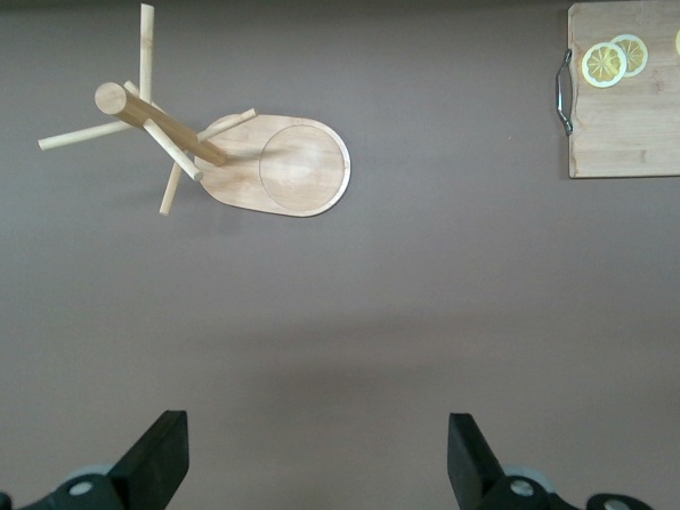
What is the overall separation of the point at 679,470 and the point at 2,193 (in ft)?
3.514

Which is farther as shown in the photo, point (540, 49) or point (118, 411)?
point (118, 411)

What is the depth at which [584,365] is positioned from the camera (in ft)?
2.091

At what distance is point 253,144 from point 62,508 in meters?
0.564

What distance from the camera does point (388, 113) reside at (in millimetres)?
620

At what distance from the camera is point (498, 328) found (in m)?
0.636

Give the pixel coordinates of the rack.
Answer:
(176, 131)

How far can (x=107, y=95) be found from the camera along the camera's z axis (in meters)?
0.349

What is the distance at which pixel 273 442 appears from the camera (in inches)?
25.73

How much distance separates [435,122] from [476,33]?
0.444 ft

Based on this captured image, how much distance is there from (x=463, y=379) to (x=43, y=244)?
0.640 metres

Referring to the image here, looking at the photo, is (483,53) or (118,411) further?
(118,411)

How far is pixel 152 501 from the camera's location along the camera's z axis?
125mm

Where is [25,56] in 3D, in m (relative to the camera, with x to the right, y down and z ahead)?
(-0.442, -0.279, 0.624)

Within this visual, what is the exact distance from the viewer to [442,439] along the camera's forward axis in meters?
0.649

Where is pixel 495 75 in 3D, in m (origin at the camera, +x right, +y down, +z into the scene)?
(0.219, -0.252, 0.613)

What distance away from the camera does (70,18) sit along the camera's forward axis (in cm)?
62.0
